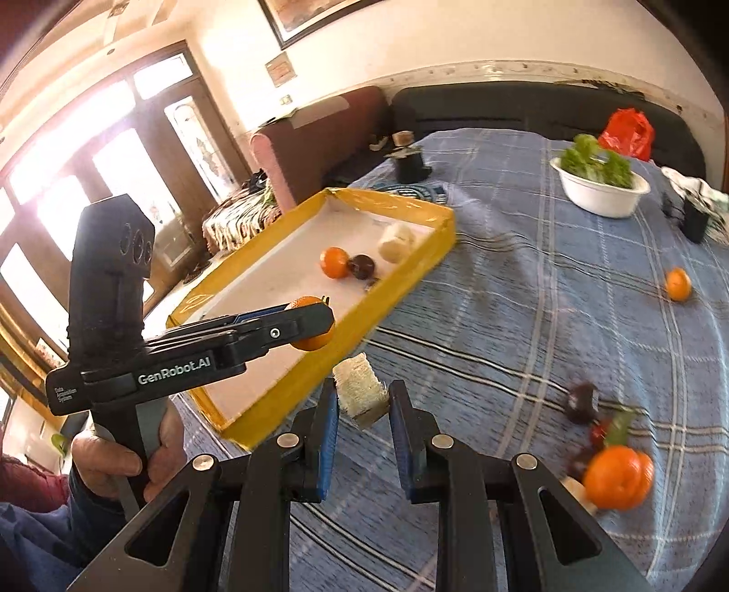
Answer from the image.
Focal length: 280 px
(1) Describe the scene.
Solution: A table covered with a blue striped cloth stands in a bright room with a sofa and large glass-paned doors. On it are a yellow-rimmed tray, a white bowl of leafy greens, and scattered fruit-like items. A person's hand is at the left by a handheld device marked GenRobot.AI, and gripper jaws are in the foreground.
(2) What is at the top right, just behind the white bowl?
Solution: A red plastic bag
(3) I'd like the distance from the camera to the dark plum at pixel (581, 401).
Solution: I'd say 5.3 inches.
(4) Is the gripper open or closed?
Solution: It is partly closed, with its jaws around a pale, cream-coloured piece.
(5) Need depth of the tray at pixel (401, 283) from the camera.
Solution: Estimated at 10.0 inches.
